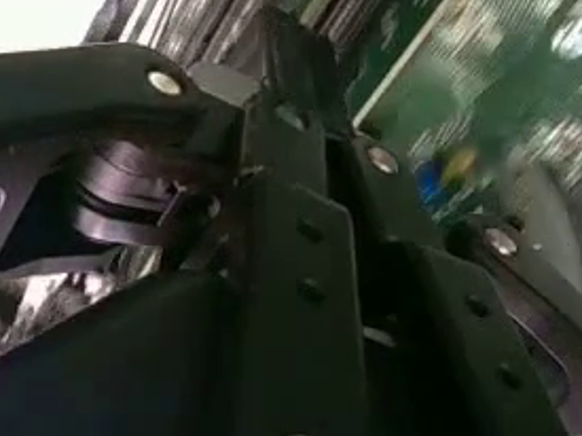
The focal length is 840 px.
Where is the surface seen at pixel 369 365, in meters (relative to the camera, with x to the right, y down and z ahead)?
(0.008, 0.016, 0.096)

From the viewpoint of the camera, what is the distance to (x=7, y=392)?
0.069 m

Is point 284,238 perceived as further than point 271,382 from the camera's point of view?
Yes

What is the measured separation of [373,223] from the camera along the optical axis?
118 millimetres

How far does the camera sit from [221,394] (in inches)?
2.93

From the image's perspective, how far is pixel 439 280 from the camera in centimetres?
10.3

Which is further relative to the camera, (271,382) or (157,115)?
(157,115)

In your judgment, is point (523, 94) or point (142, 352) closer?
point (142, 352)

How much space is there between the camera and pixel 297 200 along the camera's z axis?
103 mm

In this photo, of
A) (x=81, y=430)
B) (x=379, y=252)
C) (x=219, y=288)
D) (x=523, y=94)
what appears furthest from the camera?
(x=523, y=94)

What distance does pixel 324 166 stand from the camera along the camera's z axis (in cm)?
12.2

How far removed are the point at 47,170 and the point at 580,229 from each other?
10.9cm

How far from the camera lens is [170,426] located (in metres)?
0.074

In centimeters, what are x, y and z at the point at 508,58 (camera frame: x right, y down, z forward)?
(5.1, -3.8, 19.9)

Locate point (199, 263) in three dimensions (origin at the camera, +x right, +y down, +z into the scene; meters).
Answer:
(-0.011, 0.006, 0.106)

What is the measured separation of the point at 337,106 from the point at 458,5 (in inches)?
2.42

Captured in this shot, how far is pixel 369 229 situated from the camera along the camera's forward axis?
0.386 feet

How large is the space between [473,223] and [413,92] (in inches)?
3.26

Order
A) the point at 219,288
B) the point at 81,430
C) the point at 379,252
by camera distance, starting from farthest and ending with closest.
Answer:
the point at 379,252, the point at 219,288, the point at 81,430

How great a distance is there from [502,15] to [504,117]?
0.092 feet

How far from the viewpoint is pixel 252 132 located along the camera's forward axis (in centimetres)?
12.0

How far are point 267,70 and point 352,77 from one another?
0.049 metres

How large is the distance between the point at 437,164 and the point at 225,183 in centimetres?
10.9
